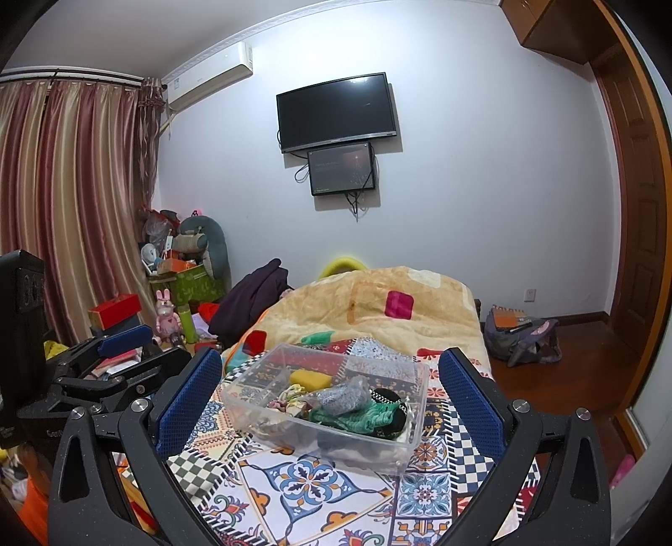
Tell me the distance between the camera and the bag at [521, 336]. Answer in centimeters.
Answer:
107.7 cm.
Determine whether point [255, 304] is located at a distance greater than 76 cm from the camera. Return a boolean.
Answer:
True
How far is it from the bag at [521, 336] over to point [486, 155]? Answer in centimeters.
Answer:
106.2 cm.
